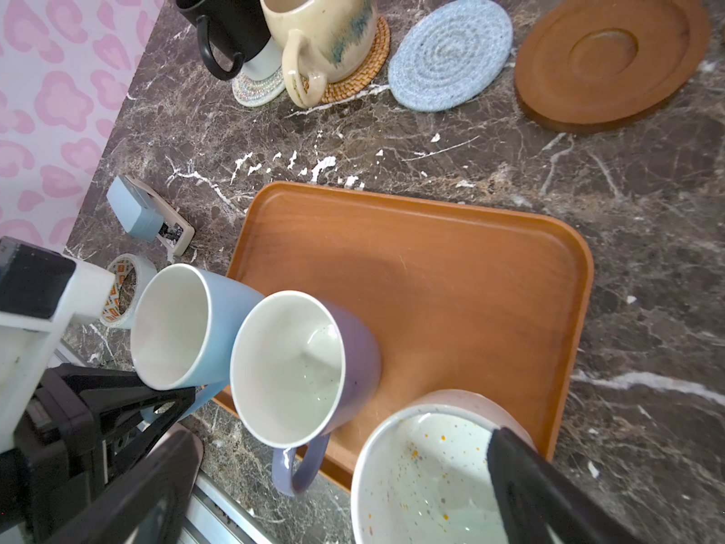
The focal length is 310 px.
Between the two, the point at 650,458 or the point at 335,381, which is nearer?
the point at 650,458

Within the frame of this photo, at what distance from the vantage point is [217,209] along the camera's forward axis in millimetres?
370

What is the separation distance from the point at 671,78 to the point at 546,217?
0.369 ft

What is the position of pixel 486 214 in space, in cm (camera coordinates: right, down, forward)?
(9.3, -4.1, 23.9)

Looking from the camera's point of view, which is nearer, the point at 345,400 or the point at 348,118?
the point at 345,400

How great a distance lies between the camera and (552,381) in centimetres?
20.7

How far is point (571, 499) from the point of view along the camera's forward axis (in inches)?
2.70

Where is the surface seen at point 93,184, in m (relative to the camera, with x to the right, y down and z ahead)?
(-0.480, -0.146, 0.507)

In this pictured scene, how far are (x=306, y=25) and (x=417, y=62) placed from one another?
10.8 centimetres

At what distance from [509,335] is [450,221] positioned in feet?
0.301

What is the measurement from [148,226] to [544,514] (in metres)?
0.397

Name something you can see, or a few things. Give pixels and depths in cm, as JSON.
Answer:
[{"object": "speckled mug", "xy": [420, 470], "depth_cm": 21.6}, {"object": "blue mug", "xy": [189, 324], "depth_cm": 23.5}]

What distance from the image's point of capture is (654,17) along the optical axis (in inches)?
8.98

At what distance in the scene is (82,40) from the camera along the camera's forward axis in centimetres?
51.0

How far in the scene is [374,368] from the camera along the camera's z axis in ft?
0.743

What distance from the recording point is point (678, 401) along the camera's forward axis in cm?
18.9

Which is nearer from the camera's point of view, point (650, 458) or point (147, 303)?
point (650, 458)

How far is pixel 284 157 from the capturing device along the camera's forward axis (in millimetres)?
346
